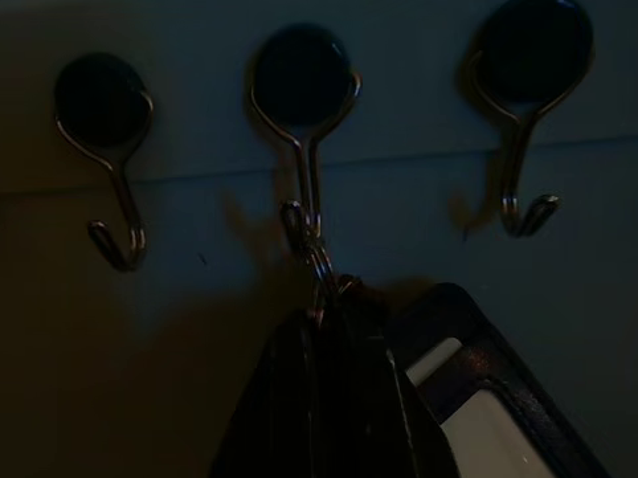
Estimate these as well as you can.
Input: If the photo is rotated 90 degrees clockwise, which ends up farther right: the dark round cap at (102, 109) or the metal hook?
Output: the dark round cap
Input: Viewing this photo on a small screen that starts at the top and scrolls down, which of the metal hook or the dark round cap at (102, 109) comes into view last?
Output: the metal hook
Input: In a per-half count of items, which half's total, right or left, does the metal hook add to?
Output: left
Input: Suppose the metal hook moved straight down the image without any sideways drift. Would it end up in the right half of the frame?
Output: no
